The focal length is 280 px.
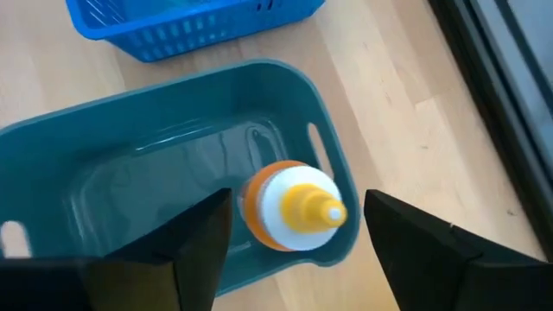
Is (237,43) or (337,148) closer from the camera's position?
(337,148)

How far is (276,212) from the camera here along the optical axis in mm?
87

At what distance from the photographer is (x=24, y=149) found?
12.4cm

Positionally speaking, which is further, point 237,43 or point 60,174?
point 237,43

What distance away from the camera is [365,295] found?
0.613ft

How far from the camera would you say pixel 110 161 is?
0.17 metres

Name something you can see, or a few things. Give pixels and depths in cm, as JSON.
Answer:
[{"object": "orange bottle", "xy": [292, 206], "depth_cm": 8.1}, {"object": "grey tray", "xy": [104, 164], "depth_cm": 16.7}]

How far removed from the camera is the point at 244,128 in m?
0.18

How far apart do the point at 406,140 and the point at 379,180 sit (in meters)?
0.04

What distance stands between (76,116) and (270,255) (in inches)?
4.58

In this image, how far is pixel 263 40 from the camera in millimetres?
200

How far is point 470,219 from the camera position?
20.5 centimetres

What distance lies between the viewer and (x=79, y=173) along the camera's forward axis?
0.16 meters

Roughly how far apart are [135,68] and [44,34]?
5.9 centimetres

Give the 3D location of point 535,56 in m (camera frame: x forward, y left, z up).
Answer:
(0.218, -0.203, 0.076)

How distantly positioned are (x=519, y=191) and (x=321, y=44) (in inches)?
7.38

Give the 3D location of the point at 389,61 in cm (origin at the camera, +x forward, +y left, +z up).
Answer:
(21.3, -8.7, 7.1)

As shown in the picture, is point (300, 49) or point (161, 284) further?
point (300, 49)
